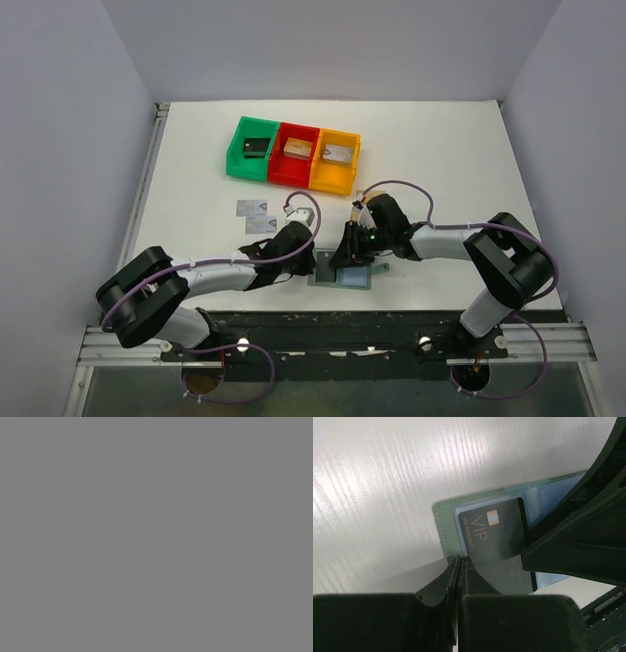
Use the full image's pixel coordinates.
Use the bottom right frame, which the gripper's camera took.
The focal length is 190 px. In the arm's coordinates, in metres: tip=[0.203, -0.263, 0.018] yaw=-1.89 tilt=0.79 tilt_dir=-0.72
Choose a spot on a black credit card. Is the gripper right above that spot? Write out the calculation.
Black credit card: pixel (496, 535)
Spot straight below the gripper: (459, 558)
Gap right in the image ≈ 0.030 m
Gap up in the image ≈ 0.018 m
Image right, in the arm's axes = (cos(yaw), sin(yaw)) = (cos(-1.89), sin(-1.89)) = (-0.314, -0.949)
Image up, in the arm's axes = (-sin(yaw), cos(yaw)) = (0.949, -0.314)
Move = gap right × image right + gap up × image up = 0.030 × (-0.314, -0.949) + 0.018 × (0.949, -0.314) = (0.008, -0.034) m
New position = tip + move = (0.203, -0.263) + (0.008, -0.034) = (0.211, -0.297) m
Distance to move = √(0.008² + (-0.034)²) = 0.035 m
Lined up (within 0.02 m)? 0.035 ≥ 0.02, so no
